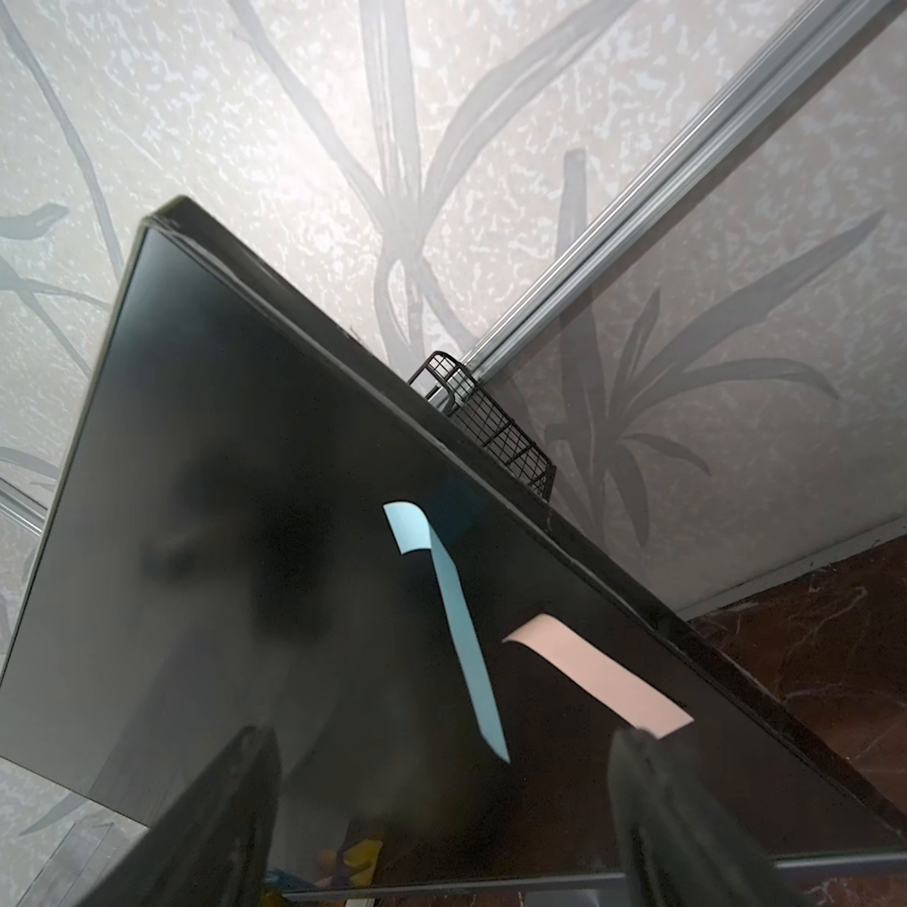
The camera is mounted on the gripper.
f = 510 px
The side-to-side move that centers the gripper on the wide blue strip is 1.0 centimeters to the left.
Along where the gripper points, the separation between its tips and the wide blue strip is 7.3 centimeters.
